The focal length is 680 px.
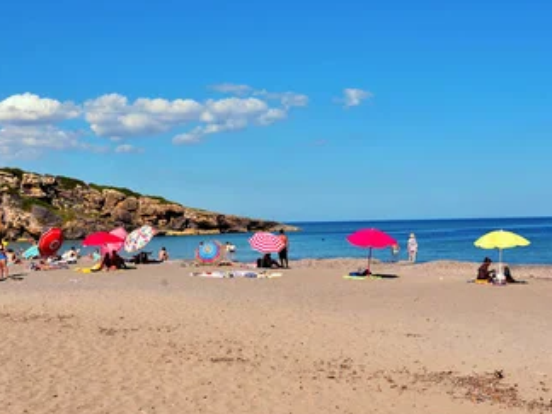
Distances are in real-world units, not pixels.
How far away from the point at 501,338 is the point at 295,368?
5507 millimetres

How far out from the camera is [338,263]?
44001 millimetres

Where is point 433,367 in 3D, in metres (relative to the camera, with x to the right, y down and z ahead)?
(2.77, 2.83, 11.76)

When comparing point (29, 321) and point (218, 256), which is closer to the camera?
point (29, 321)

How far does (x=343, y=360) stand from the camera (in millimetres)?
12309

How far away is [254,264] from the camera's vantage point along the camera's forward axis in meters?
39.8

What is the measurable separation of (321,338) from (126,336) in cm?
425

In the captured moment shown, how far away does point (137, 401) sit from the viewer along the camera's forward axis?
940 cm

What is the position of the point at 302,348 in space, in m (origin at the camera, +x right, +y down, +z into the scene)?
(0.53, 2.85, 13.42)

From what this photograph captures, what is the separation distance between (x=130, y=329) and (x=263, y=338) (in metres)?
3.34

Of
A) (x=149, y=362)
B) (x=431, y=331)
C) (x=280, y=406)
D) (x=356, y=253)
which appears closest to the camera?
(x=280, y=406)

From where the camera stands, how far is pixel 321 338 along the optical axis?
1459cm

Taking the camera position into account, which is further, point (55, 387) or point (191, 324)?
point (191, 324)

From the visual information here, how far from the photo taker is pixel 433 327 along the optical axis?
1594cm

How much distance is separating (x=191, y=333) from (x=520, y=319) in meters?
8.59

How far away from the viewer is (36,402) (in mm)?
9229

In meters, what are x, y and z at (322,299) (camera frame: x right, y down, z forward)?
(1.55, 3.06, 22.20)

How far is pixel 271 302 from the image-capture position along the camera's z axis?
21136 mm

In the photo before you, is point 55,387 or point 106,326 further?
point 106,326

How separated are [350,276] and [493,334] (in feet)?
50.7

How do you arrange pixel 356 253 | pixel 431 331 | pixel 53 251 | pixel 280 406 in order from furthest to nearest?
pixel 356 253
pixel 53 251
pixel 431 331
pixel 280 406

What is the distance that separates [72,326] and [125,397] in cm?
706

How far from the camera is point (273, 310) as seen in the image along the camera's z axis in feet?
62.2
